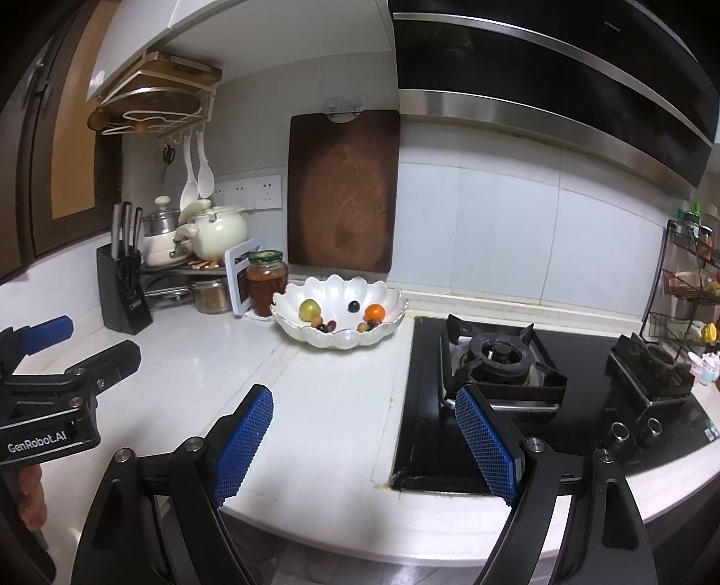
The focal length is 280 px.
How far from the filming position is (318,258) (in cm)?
68.3

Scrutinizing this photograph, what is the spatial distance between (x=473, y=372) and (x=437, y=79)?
53.6cm

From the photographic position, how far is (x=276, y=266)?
2.000 ft

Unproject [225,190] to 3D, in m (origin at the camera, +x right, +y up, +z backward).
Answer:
(-0.403, 0.345, -0.681)

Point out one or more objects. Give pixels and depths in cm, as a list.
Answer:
- gas stove (504,360): 42.2 cm

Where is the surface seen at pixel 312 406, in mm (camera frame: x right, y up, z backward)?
(-75, -142, -386)

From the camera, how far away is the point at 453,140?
0.523 m

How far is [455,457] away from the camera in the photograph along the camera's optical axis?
29.5 centimetres

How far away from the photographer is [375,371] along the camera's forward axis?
468 millimetres

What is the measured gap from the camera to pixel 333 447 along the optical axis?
319 mm

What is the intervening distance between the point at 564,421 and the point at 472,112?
577 mm

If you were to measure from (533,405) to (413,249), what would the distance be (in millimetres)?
444

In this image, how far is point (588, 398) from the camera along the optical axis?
1.183 ft

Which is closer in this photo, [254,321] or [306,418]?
[306,418]

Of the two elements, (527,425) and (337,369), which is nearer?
(527,425)

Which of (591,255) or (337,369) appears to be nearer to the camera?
(337,369)

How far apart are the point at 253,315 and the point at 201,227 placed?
0.839ft

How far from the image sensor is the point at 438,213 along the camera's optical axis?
60.5 centimetres
